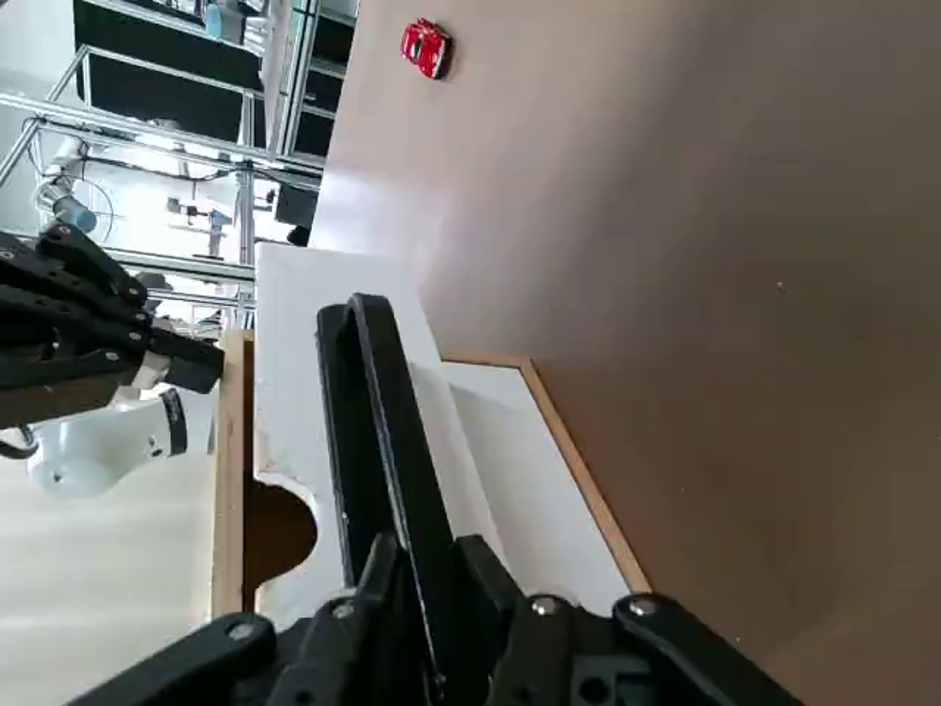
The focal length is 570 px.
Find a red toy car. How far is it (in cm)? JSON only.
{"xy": [427, 43], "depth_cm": 61.9}
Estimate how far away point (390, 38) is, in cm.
86.0
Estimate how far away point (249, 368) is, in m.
0.311
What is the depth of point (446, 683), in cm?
12.5
